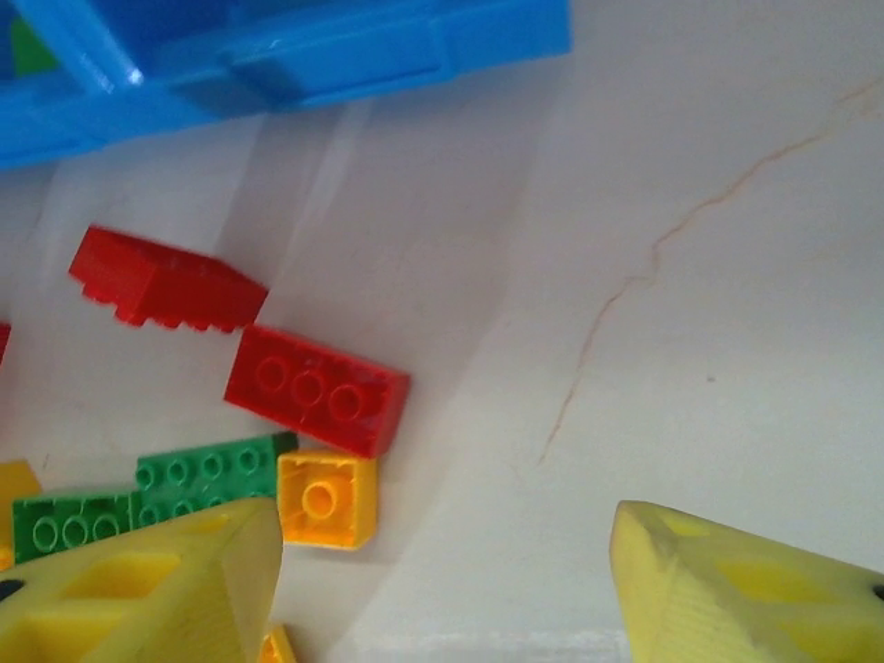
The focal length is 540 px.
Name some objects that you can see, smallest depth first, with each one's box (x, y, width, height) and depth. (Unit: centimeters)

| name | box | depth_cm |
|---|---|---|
| red toy brick | [69, 225, 199, 108] | 17.0 |
| blue plastic bin | [0, 0, 570, 167] | 17.9 |
| red toy brick | [224, 325, 186, 134] | 19.9 |
| yellow toy brick | [278, 452, 99, 98] | 20.0 |
| green toy brick | [135, 432, 162, 94] | 20.6 |
| green toy brick | [10, 18, 49, 59] | 22.3 |
| green toy brick | [12, 489, 128, 75] | 22.8 |

